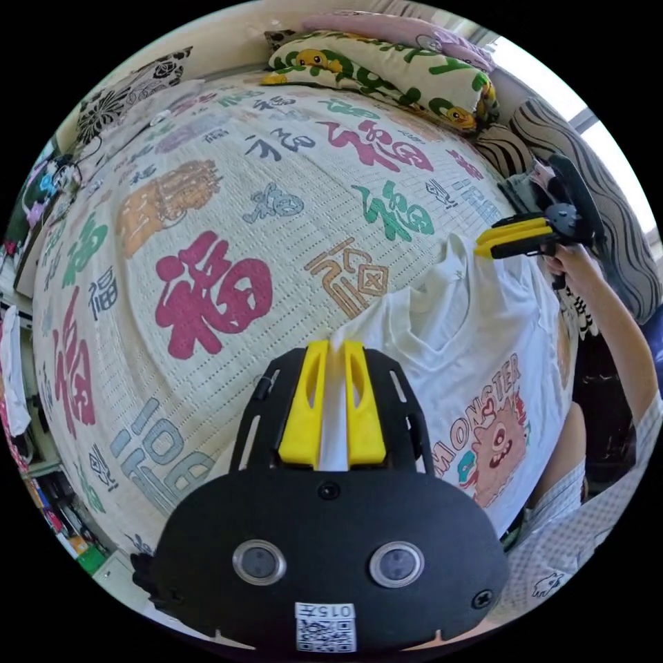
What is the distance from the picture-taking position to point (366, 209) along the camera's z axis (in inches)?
9.05

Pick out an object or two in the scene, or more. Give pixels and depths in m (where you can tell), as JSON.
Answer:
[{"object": "white t-shirt", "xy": [476, 359], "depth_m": 0.233}, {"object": "striped cushion", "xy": [588, 179]}]

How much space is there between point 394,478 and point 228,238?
0.857 ft

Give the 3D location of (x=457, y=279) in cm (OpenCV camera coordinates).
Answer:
(18.0, -8.6, 24.1)

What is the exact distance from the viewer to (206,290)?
0.597ft

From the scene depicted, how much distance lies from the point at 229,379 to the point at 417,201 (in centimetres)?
36.6

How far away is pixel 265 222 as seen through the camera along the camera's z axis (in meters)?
0.20

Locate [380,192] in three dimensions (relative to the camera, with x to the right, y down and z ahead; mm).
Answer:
(71, -222, 240)

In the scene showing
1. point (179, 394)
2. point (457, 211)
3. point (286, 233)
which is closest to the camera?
point (179, 394)

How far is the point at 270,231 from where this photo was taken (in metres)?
0.20

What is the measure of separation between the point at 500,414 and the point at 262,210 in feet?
1.50

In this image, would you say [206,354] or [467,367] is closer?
[206,354]

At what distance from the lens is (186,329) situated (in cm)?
17.1

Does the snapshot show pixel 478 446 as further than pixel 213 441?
Yes

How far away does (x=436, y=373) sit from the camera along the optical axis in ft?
0.72

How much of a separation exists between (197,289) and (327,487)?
22.1 centimetres

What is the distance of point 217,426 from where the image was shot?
0.17 meters

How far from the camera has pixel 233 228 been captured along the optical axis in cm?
19.7
